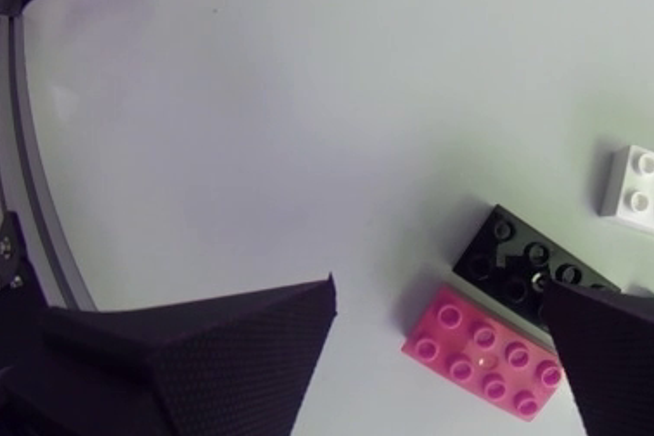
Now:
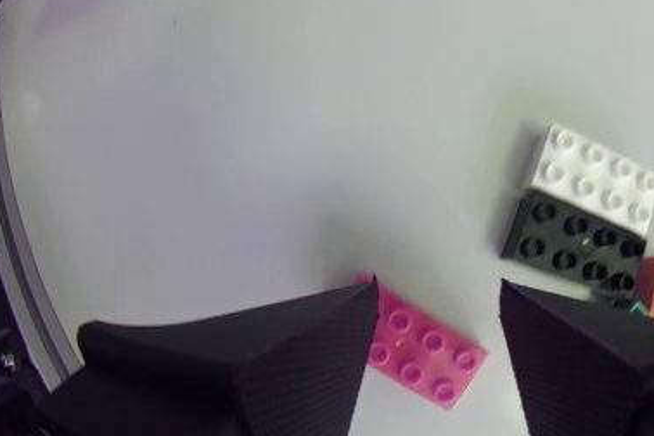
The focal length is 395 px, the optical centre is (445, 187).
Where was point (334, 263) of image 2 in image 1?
[410, 274]
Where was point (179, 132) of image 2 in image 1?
[229, 132]
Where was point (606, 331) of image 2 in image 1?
on the gripper
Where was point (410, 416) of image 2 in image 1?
[485, 425]
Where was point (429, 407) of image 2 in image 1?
[511, 420]
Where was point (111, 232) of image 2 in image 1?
[160, 241]
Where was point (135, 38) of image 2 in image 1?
[172, 30]
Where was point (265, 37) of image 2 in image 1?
[320, 24]
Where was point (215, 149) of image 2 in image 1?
[272, 151]
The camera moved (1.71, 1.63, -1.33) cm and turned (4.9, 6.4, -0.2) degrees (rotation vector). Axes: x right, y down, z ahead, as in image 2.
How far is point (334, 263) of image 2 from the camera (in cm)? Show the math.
Same point in image 1: (410, 274)
Lens distortion: small
With the camera's turn undone = (410, 274) rotated by (-4.9, -6.4, 0.2) degrees = (363, 312)
Disparity in y = 312 - 263 = 49 px
Pixels from centre = 312 - 187 = 125 px
Depth = (focal length * move down - pixels from centre * move ahead) / disparity = (395 * 1.63 - 125 * (-1.33)) / 49 = (643.85 - (-166.25)) / 49 = 810.1 / 49 = 16.5 cm
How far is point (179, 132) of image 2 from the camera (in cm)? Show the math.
Same point in image 1: (229, 132)
Lens distortion: too large to triangulate
Depth: about 17.5 cm
